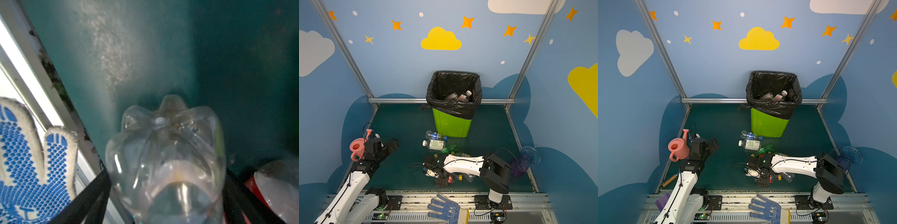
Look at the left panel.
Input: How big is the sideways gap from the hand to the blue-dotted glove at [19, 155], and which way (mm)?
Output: Left 115 mm.
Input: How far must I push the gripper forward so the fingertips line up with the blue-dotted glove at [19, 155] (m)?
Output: 0.014 m.
